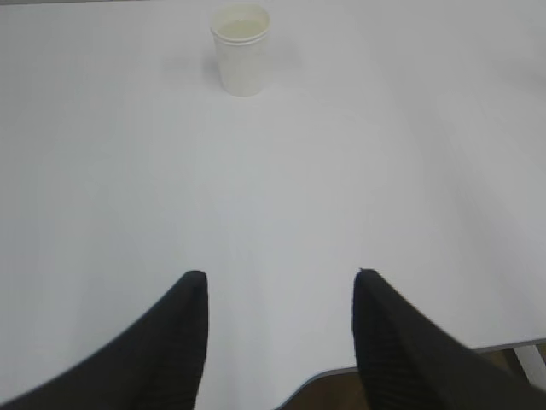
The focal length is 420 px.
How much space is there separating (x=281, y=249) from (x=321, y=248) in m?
0.04

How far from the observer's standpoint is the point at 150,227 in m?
0.40

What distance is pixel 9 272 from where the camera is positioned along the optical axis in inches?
14.57

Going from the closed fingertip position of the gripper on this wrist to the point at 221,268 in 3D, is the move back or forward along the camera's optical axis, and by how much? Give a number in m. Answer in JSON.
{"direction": "forward", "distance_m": 0.258}

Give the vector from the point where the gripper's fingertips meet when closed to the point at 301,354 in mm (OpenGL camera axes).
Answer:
(20, -98, -214)

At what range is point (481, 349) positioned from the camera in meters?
0.34

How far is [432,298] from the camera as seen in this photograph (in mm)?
367

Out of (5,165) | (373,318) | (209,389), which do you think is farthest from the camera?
(5,165)

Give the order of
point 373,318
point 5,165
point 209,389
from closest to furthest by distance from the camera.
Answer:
point 373,318 < point 209,389 < point 5,165

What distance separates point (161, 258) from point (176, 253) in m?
0.01

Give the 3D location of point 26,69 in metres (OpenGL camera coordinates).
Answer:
(-0.315, 0.155, -0.540)

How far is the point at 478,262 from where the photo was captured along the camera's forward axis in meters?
0.39

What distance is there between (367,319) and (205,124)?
1.365ft

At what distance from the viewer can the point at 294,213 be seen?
417 mm

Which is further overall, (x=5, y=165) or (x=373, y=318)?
(x=5, y=165)

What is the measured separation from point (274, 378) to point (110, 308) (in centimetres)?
14.7

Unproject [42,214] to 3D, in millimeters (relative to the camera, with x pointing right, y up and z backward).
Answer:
(-222, -23, -407)

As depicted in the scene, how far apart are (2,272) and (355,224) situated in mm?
322

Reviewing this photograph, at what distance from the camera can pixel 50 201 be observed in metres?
0.42

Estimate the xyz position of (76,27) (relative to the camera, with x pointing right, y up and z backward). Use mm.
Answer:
(-278, 231, -599)

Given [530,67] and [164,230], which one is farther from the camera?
[530,67]

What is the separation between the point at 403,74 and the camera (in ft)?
1.83

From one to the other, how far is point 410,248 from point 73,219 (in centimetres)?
32.2

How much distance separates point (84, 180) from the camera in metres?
0.43

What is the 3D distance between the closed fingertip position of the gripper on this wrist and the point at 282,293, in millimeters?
252

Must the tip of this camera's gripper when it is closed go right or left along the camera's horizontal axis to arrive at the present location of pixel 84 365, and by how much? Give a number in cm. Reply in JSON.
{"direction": "left", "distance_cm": 3.5}

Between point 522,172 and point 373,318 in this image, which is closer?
point 373,318
